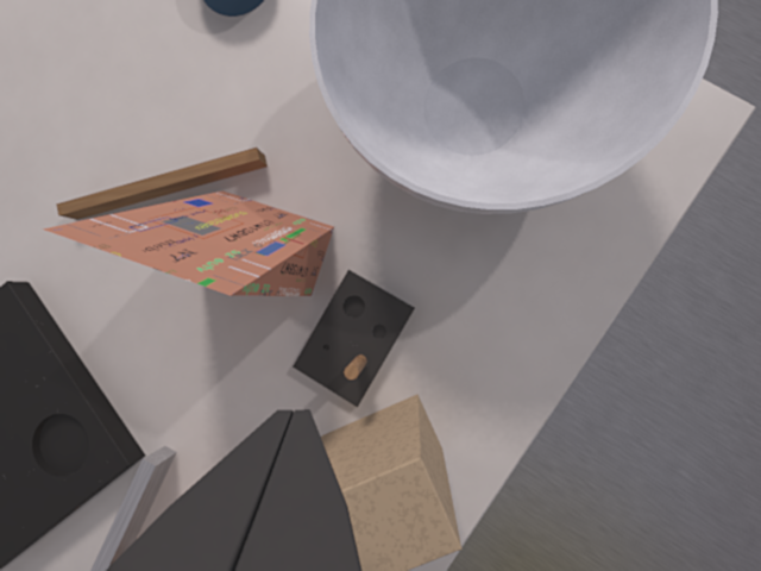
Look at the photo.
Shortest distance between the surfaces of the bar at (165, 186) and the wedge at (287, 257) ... 1 cm
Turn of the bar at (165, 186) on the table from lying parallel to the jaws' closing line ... 12°
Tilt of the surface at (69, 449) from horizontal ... 0°
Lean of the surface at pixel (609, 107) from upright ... 35°
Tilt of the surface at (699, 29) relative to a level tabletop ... 86°
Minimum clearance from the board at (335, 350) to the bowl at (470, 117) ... 8 cm
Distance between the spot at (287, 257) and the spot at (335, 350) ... 9 cm
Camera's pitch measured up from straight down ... 6°
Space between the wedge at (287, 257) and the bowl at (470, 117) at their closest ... 6 cm
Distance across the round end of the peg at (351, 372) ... 1 cm
